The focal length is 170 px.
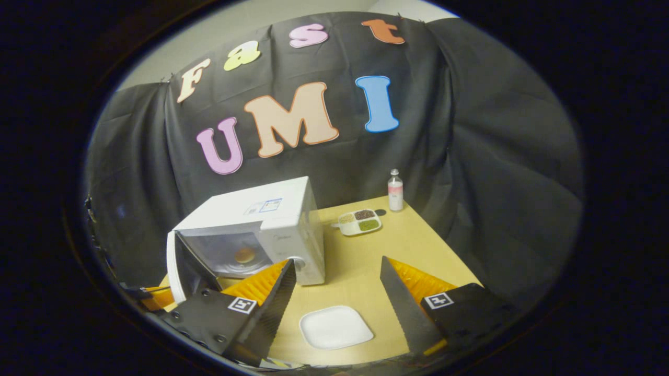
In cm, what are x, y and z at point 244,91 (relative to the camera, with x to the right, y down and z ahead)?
(-40.7, -51.9, 53.2)

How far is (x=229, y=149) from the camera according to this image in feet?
2.149

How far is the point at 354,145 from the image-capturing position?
67.3cm

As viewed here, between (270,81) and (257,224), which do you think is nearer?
(257,224)

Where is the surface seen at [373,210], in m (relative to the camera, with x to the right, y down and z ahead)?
(0.159, 0.086, 0.672)

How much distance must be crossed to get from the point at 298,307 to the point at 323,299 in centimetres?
7.4

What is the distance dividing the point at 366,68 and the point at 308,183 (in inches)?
23.89

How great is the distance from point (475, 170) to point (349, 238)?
67.2cm

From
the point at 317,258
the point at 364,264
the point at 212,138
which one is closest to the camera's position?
the point at 317,258

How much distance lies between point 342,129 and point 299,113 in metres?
0.193

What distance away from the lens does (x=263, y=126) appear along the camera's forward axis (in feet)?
2.004

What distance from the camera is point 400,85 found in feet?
1.773

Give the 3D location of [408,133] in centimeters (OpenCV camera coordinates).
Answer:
(32.4, -29.6, 64.2)

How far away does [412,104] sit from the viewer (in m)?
0.577

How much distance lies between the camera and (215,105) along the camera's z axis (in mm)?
538

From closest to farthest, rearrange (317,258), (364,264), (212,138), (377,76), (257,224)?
(257,224) < (317,258) < (364,264) < (377,76) < (212,138)

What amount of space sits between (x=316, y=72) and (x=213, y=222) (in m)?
0.718

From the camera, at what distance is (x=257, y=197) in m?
0.438

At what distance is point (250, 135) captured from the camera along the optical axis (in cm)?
62.9

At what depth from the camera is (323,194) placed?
0.767 metres

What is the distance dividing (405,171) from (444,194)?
0.292 metres

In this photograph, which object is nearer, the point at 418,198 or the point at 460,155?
the point at 460,155

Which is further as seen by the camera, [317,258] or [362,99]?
[362,99]
